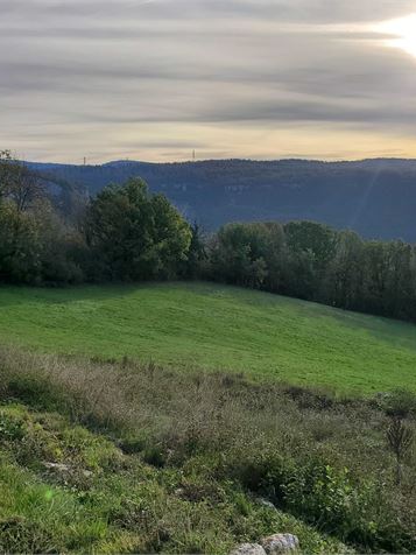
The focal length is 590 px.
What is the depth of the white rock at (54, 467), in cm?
763.7
